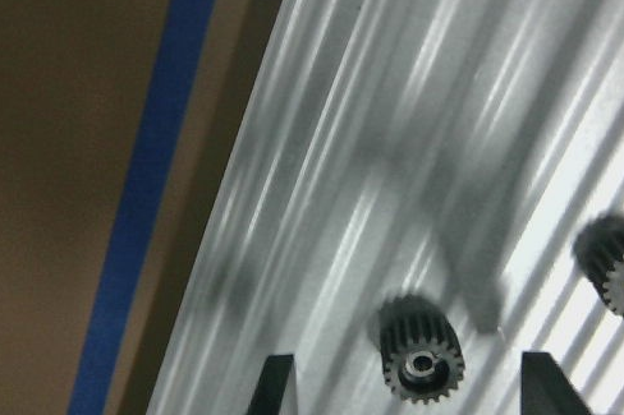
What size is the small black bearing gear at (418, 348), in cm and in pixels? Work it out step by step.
Actual span ≈ 2.7 cm
Edges: (406, 298), (431, 398)
Span in pixels = √((431 − 406)² + (398 − 298)²) = 103 px
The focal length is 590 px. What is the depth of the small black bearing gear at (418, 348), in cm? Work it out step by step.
Distance from the camera = focal length × actual span ÷ span in pixels = 590 × 2.7 ÷ 103 = 15.5 cm
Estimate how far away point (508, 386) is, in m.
0.169
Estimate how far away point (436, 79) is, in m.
0.143
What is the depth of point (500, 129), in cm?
14.7
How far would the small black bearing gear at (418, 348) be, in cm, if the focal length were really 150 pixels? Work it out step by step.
Distance from the camera = focal length × actual span ÷ span in pixels = 150 × 2.7 ÷ 103 = 3.9 cm
